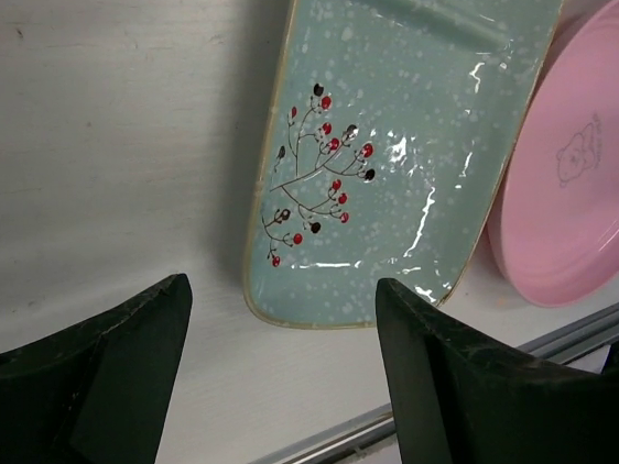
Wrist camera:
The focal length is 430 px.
Prompt: Who's farther from the camera here, the point at (126,201) or the point at (303,358)?
[A] the point at (303,358) [B] the point at (126,201)
Response: A

Prompt: Who's farther from the camera here, the point at (91,184) or the point at (148,434)?
[A] the point at (91,184) [B] the point at (148,434)
Response: A

Prompt: Who's farther from the camera here, the point at (76,346) or the point at (84,219)?
[A] the point at (84,219) [B] the point at (76,346)
Response: A

Prompt: If you stretched a string from the point at (567,290) straight to the point at (91,184), how long would it be?
[A] 12 centimetres [B] 19 centimetres [C] 7 centimetres [D] 32 centimetres
Response: D

Prompt: More than 70 centimetres between the camera and the point at (567,290)?
[A] Yes [B] No
Response: B

Prompt: If you measured straight from the point at (76,346) to the point at (148,434) with a ruler, what would you get?
[A] 10 centimetres [B] 4 centimetres [C] 2 centimetres [D] 6 centimetres
Response: B

Prompt: Calculate the distance from the point at (84,219) to the point at (303,358).
[A] 14 centimetres [B] 8 centimetres [C] 5 centimetres
Response: A

